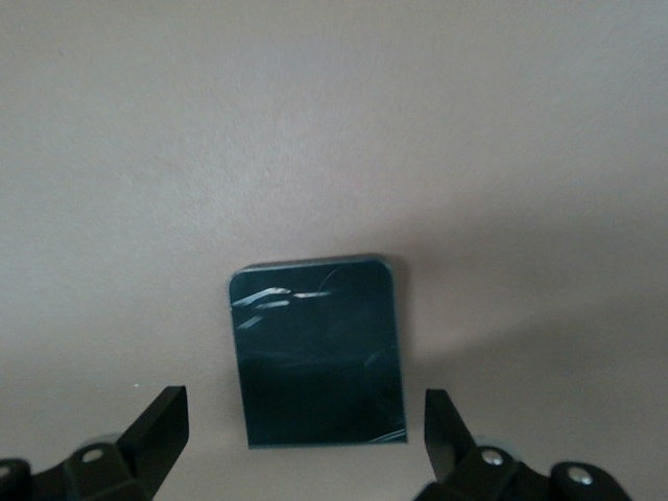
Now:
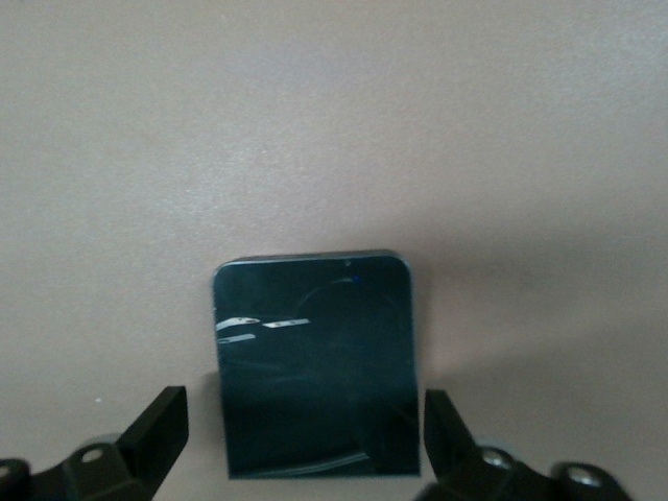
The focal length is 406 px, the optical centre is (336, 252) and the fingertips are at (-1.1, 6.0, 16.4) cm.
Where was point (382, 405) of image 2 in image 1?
[373, 384]
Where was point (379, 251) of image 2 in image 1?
[367, 255]
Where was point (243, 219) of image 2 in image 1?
[252, 231]
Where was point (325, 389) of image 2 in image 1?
[325, 373]
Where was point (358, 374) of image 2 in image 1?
[351, 359]
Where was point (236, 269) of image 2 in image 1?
[247, 276]
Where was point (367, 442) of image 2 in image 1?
[363, 415]
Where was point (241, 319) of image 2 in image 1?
[253, 316]
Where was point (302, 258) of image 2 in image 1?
[301, 264]
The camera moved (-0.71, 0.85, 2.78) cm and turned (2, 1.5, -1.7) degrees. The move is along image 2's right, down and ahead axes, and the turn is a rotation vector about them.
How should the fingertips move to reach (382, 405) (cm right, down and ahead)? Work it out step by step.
Same point in image 1: (373, 384)
Lens distortion: small
With the camera's turn undone = (373, 384) rotated by (-2, -1.5, 1.7) degrees = (359, 400)
Parallax in x = 359 - 382 = -23 px
Pixels from centre = 359 - 336 = 23 px
Depth = (focal length * move right - pixels from centre * move ahead) / parallax = (406 * (-0.71) - 23 * 2.78) / (-23) = (-288.26 - 63.94) / (-23) = -352.2 / (-23) = 15.3 cm
Right of the camera = (x - centre x) * depth / focal length = (382 - 336) * 15.3 / 406 = 1.7 cm
Down from the camera = (y - centre y) * depth / focal length = (405 - 252) * 15.3 / 406 = 5.8 cm
Offset = (right, down, depth) - fingertips = (1.7, 5.8, 15.3) - (-1.1, 6.0, 16.4) = (2.8, -0.2, -1.1) cm
Between the fingers? maybe
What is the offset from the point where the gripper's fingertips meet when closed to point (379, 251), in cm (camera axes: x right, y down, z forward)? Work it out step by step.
Same point in image 1: (367, 255)
Lens distortion: small
With the camera's turn undone = (367, 255) rotated by (-2, -1.5, 1.7) degrees = (356, 270)
Parallax in x = 356 - 379 = -23 px
Pixels from centre = 356 - 336 = 20 px
Depth = (focal length * move right - pixels from centre * move ahead) / parallax = (406 * (-0.71) - 20 * 2.78) / (-23) = (-288.26 - 55.6) / (-23) = -343.86 / (-23) = 15.0 cm
Right of the camera = (x - centre x) * depth / focal length = (379 - 336) * 15.0 / 406 = 1.6 cm
Down from the camera = (y - centre y) * depth / focal length = (251 - 252) * 15.0 / 406 = 0.0 cm
Offset = (right, down, depth) - fingertips = (1.6, 0.0, 15.0) - (-1.1, 6.0, 16.4) = (2.7, -6.0, -1.4) cm
Between the fingers? no
